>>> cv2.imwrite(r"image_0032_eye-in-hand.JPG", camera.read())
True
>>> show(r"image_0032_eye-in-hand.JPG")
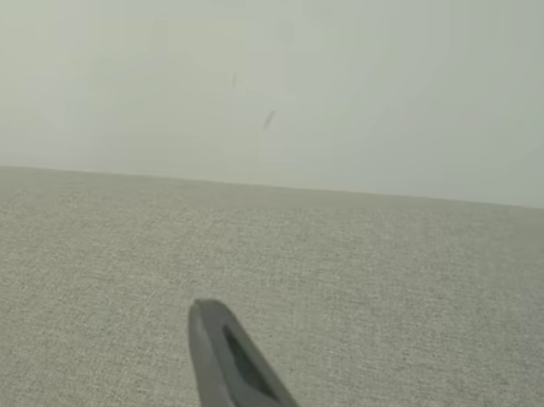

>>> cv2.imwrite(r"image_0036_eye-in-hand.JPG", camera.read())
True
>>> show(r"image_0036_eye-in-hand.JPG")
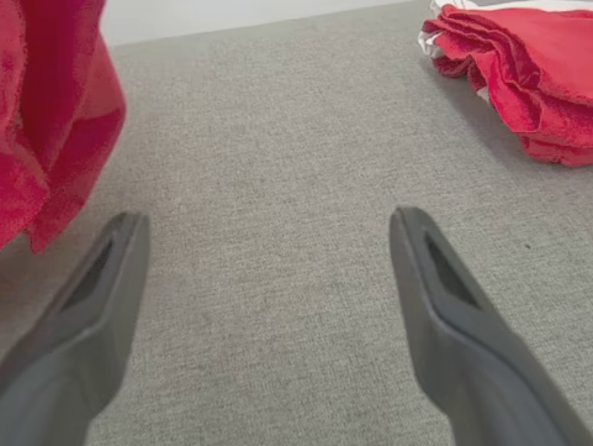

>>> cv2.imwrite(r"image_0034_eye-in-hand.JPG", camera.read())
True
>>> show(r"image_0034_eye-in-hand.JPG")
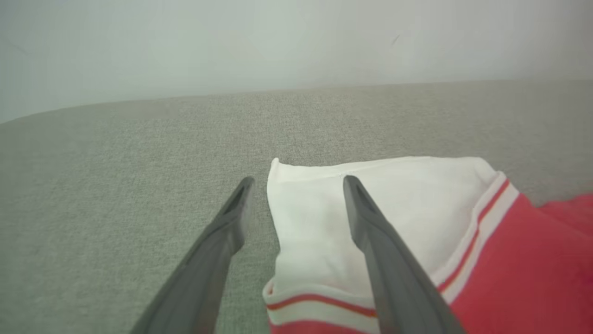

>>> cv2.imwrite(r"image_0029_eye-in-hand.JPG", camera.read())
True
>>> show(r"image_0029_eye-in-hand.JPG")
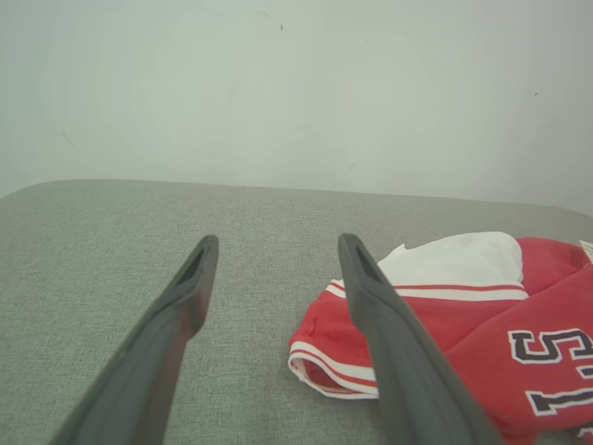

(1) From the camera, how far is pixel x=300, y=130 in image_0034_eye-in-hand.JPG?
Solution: ~20.7 centimeters
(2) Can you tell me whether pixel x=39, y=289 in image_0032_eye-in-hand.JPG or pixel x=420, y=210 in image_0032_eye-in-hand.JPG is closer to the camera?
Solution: pixel x=39, y=289 in image_0032_eye-in-hand.JPG
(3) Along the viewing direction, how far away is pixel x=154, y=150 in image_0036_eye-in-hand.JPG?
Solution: ~32.0 centimeters
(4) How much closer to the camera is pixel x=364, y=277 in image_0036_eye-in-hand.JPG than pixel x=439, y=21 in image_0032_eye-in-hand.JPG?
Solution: 31.0 centimeters
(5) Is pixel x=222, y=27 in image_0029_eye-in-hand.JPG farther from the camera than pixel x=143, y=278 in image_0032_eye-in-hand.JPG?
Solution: yes
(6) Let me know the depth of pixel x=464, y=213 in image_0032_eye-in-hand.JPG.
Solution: ~40.9 centimeters
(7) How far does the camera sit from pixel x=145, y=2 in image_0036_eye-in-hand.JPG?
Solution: ~63.7 centimeters
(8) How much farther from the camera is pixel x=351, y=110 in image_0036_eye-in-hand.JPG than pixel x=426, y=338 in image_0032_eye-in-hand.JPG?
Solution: 6.6 centimeters
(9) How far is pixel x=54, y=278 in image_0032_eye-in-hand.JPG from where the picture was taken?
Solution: ~29.3 centimeters
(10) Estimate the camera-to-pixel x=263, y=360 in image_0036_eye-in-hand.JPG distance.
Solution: ~21.7 centimeters
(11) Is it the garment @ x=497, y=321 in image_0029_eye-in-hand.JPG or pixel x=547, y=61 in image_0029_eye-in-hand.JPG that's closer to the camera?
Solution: the garment @ x=497, y=321 in image_0029_eye-in-hand.JPG
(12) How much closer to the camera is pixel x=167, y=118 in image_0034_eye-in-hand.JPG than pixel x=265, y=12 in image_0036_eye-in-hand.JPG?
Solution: 44.0 centimeters
